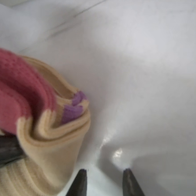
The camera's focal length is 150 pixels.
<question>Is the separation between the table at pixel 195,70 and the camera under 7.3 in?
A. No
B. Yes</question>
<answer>B. Yes</answer>
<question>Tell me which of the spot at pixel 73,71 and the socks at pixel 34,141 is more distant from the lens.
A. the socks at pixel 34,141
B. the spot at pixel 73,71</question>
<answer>B. the spot at pixel 73,71</answer>
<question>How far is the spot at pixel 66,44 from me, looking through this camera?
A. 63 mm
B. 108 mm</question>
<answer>B. 108 mm</answer>
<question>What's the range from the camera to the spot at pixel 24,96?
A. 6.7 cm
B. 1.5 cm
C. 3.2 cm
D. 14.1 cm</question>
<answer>A. 6.7 cm</answer>
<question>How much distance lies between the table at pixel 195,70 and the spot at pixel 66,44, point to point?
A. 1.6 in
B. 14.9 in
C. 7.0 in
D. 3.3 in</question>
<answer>D. 3.3 in</answer>
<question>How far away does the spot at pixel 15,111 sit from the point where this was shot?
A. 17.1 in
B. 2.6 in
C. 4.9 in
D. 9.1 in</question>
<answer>B. 2.6 in</answer>
